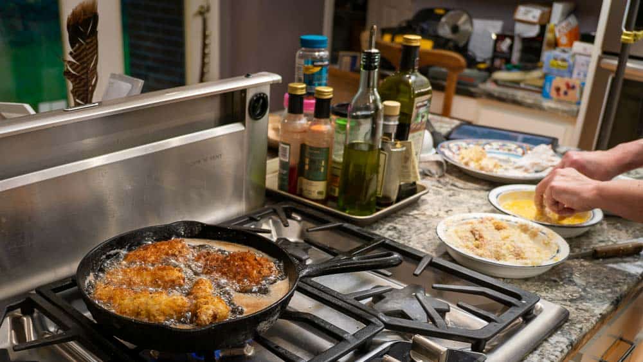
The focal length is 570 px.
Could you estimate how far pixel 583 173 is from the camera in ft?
4.72

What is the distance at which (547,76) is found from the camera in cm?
318

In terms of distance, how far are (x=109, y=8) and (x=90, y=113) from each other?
2283mm

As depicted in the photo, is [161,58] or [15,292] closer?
[15,292]

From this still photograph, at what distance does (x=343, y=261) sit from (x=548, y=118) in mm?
2559

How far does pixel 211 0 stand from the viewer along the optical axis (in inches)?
137

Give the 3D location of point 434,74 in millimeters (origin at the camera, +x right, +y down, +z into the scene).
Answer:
(732, -684, 3672)

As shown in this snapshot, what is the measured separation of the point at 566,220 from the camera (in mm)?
1331

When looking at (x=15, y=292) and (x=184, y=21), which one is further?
(x=184, y=21)

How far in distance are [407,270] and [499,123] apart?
2439 mm

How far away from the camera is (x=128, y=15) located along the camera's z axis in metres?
3.06

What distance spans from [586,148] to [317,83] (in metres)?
2.20

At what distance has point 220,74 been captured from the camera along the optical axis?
3752mm

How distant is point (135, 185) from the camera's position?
1017 mm

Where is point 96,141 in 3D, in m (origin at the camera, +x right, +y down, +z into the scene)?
(-0.37, -0.07, 0.94)

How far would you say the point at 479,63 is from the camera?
3.83m

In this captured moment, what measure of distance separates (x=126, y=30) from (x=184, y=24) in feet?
1.48

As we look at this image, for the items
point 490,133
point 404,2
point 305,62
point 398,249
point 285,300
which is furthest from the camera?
point 404,2

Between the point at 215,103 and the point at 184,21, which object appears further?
the point at 184,21

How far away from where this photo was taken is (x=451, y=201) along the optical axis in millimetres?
1447

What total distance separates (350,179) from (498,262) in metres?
0.36

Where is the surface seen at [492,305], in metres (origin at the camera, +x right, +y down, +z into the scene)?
(0.31, 0.22, 1.02)

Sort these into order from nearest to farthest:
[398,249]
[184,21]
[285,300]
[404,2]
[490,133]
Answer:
[285,300], [398,249], [490,133], [184,21], [404,2]
